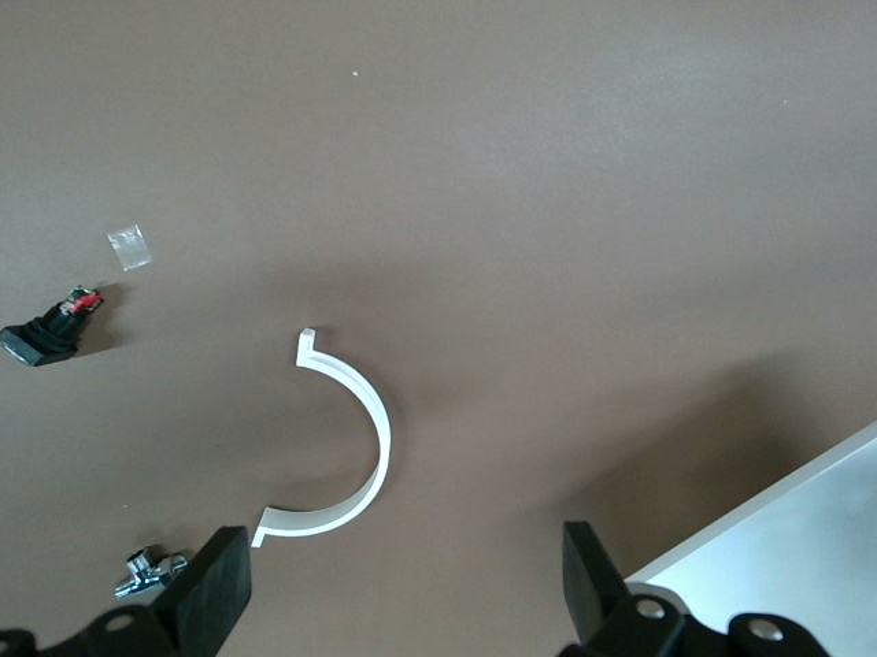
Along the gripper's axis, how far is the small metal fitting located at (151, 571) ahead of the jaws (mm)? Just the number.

281

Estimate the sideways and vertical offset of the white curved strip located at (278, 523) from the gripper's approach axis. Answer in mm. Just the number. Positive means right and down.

[-132, 126]

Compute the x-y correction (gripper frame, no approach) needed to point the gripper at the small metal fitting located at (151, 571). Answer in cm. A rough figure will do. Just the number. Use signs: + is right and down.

[-24, 17]

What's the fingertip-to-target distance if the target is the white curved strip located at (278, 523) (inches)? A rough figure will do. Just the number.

13

